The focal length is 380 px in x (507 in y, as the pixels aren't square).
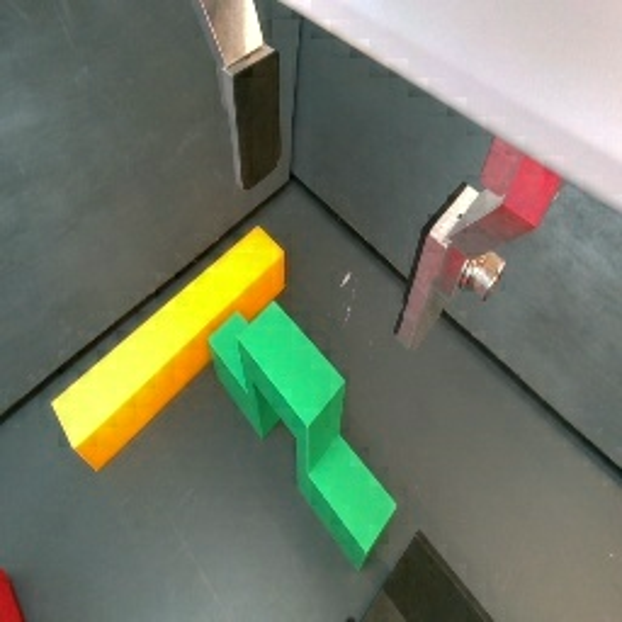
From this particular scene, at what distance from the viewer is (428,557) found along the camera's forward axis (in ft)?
0.756

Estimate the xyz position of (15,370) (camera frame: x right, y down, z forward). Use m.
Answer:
(-0.234, 0.035, 0.306)

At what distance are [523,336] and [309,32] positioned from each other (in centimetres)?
27.3

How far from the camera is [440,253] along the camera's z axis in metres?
0.107

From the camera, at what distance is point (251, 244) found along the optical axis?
0.349 metres

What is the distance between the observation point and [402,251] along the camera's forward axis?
0.372 meters

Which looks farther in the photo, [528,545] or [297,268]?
[297,268]

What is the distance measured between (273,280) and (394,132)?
0.473ft

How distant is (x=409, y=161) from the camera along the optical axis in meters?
0.327

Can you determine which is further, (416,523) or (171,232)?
(171,232)

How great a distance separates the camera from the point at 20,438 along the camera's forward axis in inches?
11.89

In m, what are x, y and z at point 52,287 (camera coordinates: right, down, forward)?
(-0.211, -0.016, 0.317)

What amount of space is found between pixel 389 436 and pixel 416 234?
14.4cm

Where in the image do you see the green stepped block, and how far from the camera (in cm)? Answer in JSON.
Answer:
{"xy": [295, 402], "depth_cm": 20.7}

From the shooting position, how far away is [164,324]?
1.009 ft

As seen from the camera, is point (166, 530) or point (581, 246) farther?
point (166, 530)

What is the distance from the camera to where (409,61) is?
0.070m

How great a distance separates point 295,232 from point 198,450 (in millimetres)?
197
